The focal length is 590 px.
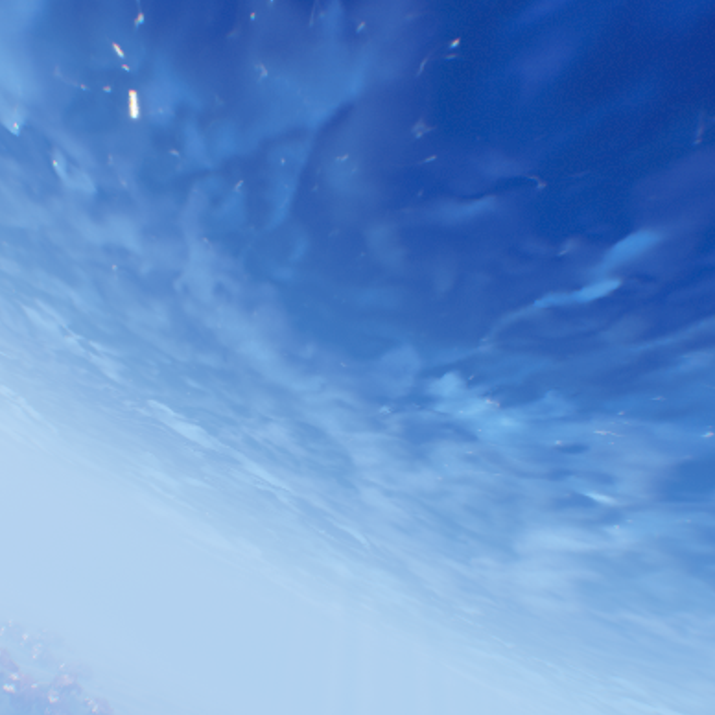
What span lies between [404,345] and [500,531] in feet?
32.7

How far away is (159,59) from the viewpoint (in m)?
8.51

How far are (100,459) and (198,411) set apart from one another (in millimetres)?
23840

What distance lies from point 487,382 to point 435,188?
4814 mm

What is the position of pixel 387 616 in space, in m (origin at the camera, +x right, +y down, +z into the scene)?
(2.43, 22.10, 48.55)

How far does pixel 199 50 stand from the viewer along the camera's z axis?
816 cm

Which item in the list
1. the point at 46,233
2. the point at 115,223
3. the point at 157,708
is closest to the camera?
the point at 115,223

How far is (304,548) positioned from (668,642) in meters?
20.7

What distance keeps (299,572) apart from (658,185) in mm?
45898

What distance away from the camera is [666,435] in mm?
11600

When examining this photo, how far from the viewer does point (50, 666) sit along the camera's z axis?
29449 mm

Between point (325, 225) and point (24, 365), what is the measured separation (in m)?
22.1

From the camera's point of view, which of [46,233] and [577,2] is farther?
[46,233]

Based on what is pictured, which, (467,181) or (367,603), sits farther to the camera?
(367,603)

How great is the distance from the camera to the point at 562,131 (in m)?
7.42

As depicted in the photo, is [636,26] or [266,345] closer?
[636,26]

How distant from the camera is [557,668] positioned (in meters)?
36.3

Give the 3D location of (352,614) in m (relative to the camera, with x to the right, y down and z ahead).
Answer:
(-0.62, 26.72, 58.67)

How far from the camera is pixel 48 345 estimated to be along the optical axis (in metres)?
21.8

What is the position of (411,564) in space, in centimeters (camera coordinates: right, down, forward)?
(254, 1028, 2859)

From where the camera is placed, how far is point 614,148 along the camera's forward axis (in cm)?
738

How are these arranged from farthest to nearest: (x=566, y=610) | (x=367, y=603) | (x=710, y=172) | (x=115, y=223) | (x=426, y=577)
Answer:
(x=367, y=603) > (x=426, y=577) > (x=566, y=610) > (x=115, y=223) > (x=710, y=172)

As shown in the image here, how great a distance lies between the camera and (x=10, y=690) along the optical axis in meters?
18.4
